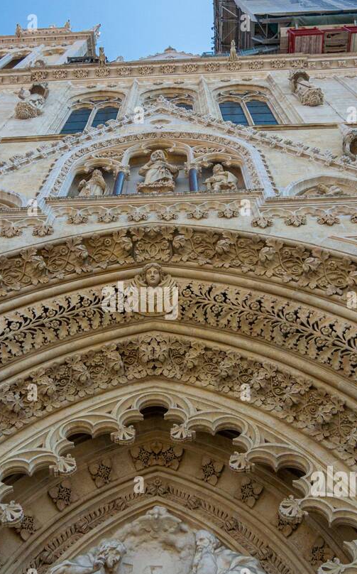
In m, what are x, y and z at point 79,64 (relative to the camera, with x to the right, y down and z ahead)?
(-3.76, -8.34, 24.80)

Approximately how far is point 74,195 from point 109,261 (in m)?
3.37

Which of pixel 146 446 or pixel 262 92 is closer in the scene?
pixel 146 446

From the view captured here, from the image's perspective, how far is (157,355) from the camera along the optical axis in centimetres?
870

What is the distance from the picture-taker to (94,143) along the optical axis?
13.8 meters

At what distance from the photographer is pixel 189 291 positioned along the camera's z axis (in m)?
8.94

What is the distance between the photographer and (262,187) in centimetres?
1087

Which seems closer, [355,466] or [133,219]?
[355,466]

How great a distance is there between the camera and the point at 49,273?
891 cm

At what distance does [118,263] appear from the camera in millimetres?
9310

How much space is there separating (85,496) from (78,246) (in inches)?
134

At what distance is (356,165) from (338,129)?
4110 mm

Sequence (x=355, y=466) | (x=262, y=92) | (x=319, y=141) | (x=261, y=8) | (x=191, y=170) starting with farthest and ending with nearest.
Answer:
(x=261, y=8) > (x=262, y=92) > (x=319, y=141) > (x=191, y=170) > (x=355, y=466)

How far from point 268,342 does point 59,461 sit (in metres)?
3.05

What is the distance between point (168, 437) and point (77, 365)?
5.60 ft

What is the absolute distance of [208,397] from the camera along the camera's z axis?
8331mm

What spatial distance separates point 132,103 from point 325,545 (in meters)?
15.3

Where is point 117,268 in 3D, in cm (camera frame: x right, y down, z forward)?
(-88, -26, 926)

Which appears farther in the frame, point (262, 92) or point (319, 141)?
point (262, 92)

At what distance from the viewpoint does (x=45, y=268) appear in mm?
8846

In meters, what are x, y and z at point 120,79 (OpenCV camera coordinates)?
(-1.98, -6.96, 22.25)

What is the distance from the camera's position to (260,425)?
7.73 metres

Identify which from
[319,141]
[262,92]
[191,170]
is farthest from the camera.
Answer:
[262,92]
